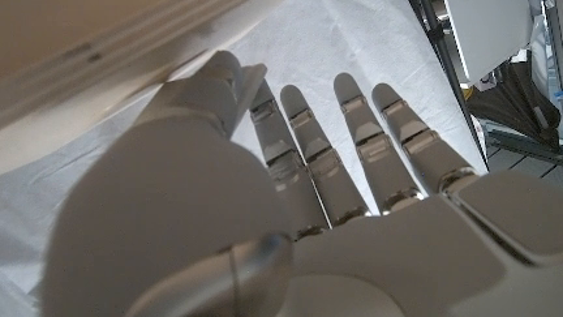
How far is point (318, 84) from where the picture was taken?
513mm

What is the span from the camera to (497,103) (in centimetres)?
177.3

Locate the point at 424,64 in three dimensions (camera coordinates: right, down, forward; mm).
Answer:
(284, -171, 542)

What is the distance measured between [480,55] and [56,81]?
5.630 ft

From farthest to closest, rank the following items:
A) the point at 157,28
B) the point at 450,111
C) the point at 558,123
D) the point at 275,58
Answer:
1. the point at 558,123
2. the point at 450,111
3. the point at 275,58
4. the point at 157,28

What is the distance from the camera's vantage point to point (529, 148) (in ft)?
6.051

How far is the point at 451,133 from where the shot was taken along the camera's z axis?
0.592m

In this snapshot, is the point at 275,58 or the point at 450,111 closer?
the point at 275,58

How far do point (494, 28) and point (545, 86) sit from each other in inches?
20.33

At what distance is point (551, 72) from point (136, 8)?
6.720 ft

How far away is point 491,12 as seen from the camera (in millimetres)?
1299

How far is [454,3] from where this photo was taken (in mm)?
1246

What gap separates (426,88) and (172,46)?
579 millimetres

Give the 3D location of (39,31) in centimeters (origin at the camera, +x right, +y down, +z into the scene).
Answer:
(-6.3, -3.1, 8.1)

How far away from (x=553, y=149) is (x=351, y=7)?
1.995 m

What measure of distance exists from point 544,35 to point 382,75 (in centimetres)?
149.1

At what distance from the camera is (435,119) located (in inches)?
22.73

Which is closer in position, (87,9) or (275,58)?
(87,9)

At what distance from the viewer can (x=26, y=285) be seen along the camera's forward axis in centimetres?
50.8

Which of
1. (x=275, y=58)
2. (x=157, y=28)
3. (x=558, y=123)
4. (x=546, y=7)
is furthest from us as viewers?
(x=558, y=123)

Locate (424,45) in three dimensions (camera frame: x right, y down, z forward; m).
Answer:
(0.280, -0.204, 0.534)

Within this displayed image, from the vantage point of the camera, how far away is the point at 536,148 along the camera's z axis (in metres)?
1.797

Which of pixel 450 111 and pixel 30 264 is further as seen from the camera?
pixel 450 111
